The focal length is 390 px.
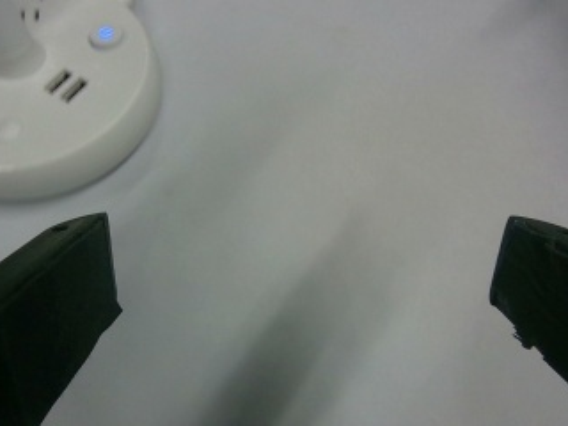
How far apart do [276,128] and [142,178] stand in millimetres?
73

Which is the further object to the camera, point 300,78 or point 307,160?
point 300,78

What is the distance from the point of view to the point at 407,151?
0.682 ft

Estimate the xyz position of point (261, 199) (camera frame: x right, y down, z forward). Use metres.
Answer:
(-0.011, -0.006, 0.186)

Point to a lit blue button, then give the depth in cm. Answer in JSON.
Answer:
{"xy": [103, 34], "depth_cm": 17.7}

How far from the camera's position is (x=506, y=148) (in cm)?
21.7

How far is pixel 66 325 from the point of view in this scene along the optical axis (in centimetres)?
7.0

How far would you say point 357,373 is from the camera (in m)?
0.159

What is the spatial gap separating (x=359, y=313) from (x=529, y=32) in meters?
0.227

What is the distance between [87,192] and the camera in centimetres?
17.6

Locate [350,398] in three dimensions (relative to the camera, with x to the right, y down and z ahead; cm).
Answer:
(2.6, 7.4, 15.5)

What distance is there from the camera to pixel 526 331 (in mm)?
80

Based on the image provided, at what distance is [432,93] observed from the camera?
0.747 feet

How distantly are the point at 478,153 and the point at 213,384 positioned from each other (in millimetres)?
178

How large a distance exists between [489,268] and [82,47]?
216mm

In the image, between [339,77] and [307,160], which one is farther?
[339,77]

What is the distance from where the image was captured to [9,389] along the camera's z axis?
0.190 feet

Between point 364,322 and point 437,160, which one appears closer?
point 364,322
